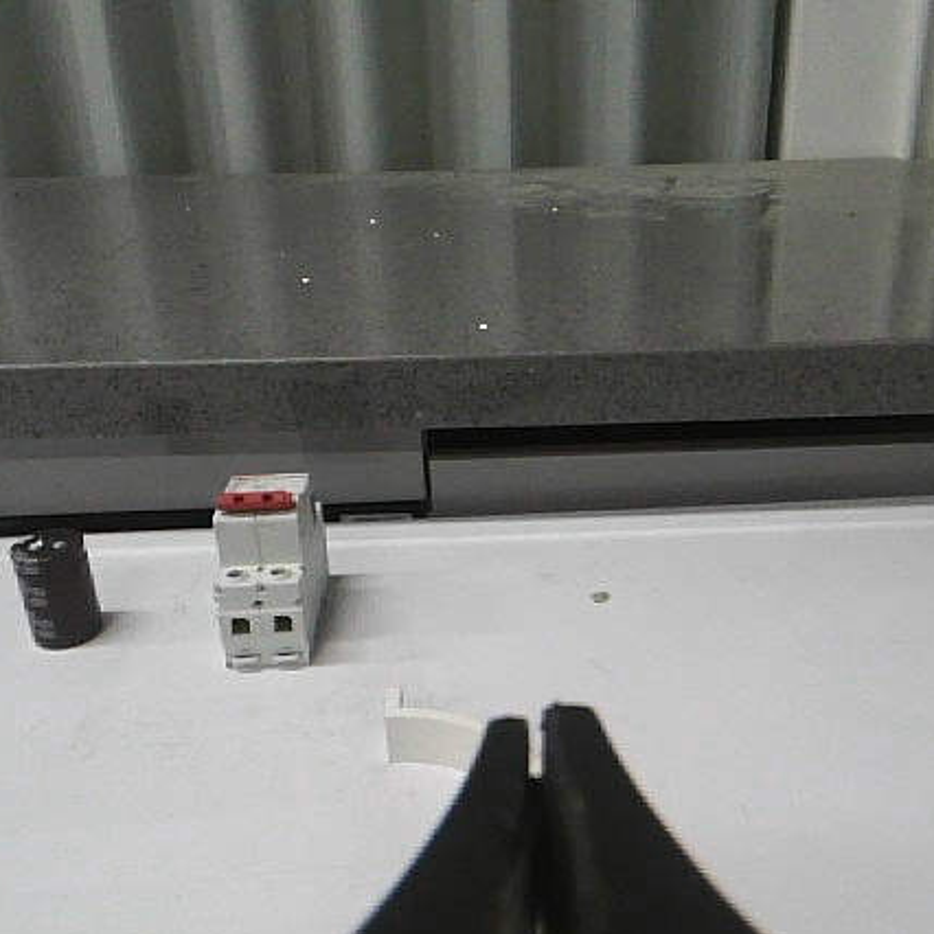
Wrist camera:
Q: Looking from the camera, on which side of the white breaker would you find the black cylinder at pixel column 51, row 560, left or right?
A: left
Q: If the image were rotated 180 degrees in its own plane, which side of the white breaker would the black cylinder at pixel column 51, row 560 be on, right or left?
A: right
